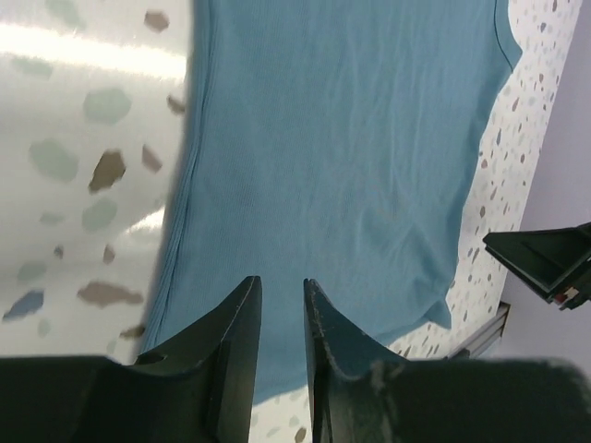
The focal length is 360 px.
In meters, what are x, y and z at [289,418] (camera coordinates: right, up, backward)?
(-0.010, -0.165, -0.304)

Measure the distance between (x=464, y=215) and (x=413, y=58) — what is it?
23.2 cm

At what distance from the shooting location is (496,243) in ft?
1.214

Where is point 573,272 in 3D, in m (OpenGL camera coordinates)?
(0.247, -0.044, -0.322)

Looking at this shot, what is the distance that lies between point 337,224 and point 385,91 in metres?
0.108

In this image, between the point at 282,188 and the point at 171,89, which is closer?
the point at 171,89

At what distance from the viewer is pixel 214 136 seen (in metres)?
0.187

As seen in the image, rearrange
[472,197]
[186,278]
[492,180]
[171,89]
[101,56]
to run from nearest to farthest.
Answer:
[101,56] < [171,89] < [186,278] < [472,197] < [492,180]

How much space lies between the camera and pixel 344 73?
0.240m

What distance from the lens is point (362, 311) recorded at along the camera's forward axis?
338 mm

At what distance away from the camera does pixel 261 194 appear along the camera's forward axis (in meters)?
0.219

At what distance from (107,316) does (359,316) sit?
8.87 inches

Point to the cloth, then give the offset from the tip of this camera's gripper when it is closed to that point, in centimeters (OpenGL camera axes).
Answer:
[343, 156], offset (3.8, 7.4, -11.2)

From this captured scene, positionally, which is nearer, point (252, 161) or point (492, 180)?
point (252, 161)

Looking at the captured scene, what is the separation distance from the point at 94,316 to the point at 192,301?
0.167 feet

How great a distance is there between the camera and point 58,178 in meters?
0.145

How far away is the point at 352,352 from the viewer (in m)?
0.075

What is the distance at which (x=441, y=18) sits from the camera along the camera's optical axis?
299mm
